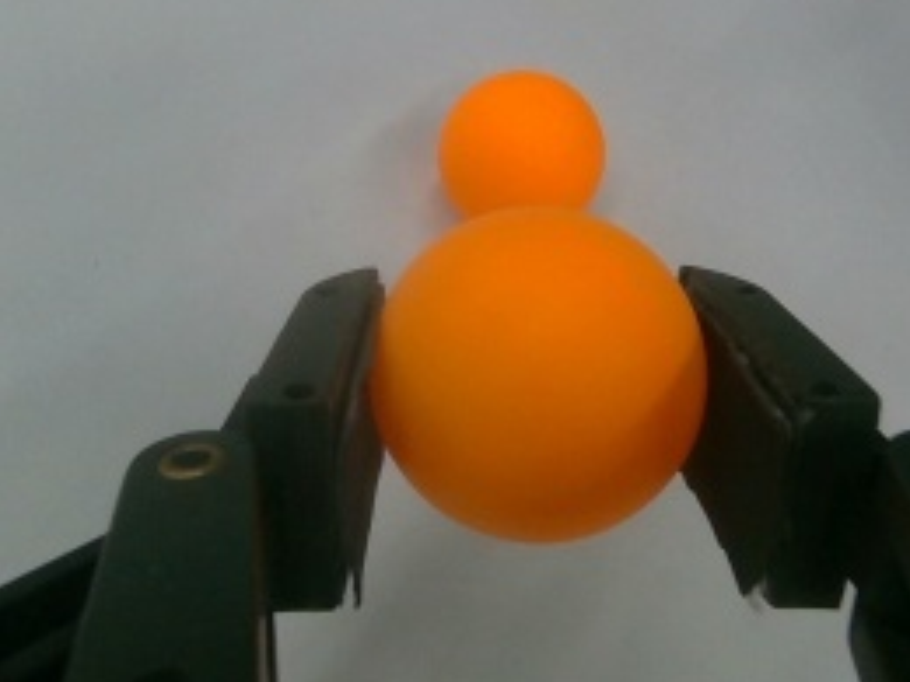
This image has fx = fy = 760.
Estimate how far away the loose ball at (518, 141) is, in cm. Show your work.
Real size ≈ 3.9 cm
Opposite edges: (437, 149), (605, 134)
Size in the image = √((605 − 437)² + (149 − 134)²) = 169 px
Distance = focal length × real size ÷ size in the image = 760 × 3.9 ÷ 169 = 17.5 cm
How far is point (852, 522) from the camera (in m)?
0.07
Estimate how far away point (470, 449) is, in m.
0.07
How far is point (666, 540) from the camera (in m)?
0.17
